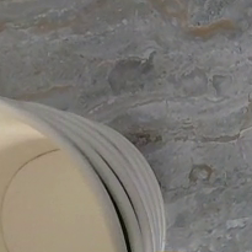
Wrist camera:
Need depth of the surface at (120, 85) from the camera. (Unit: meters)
Around 0.317 m.
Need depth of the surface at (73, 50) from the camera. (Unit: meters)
Around 0.324 m.
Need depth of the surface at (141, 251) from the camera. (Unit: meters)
Around 0.135 m.
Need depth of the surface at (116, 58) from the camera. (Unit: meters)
Around 0.319 m.
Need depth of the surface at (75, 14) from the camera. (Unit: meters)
Around 0.325 m.
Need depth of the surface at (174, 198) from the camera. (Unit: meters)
Around 0.308 m.
